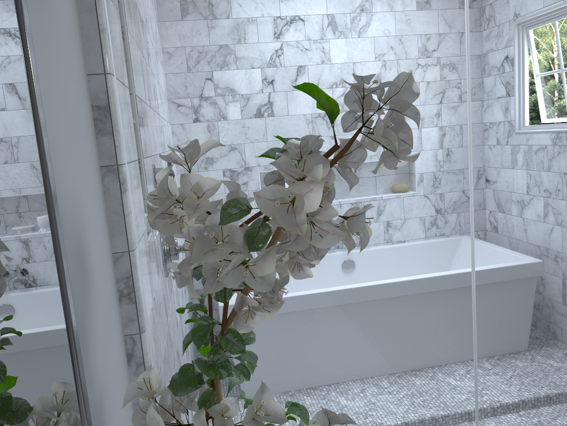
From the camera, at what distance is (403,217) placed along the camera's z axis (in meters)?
4.94

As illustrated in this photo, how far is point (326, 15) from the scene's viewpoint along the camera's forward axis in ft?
18.5

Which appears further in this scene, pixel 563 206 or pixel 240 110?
pixel 240 110

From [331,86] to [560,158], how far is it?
243 centimetres

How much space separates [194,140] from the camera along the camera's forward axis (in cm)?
52

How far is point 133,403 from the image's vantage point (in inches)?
37.8

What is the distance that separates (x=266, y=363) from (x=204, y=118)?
114 inches

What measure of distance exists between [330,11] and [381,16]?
582 millimetres

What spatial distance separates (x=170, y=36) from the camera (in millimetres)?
5821

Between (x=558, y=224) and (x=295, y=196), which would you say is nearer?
(x=295, y=196)

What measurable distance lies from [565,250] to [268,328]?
98.6 inches

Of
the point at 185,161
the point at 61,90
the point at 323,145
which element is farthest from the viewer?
the point at 323,145

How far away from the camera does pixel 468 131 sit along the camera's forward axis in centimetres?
487

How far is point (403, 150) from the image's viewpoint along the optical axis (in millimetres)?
524

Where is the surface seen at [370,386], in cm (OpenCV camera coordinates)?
(66, 132, 372)

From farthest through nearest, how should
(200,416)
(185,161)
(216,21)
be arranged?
1. (216,21)
2. (200,416)
3. (185,161)

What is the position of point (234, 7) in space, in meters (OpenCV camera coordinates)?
(-0.58, -2.42, 5.79)

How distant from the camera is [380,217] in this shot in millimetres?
4982

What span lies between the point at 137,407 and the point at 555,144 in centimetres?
458

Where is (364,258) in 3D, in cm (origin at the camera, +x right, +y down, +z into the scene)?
(80, 44, 483)

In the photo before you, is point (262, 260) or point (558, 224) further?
point (558, 224)

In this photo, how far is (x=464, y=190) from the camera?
4.92 m

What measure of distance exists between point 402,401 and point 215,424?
3170 mm
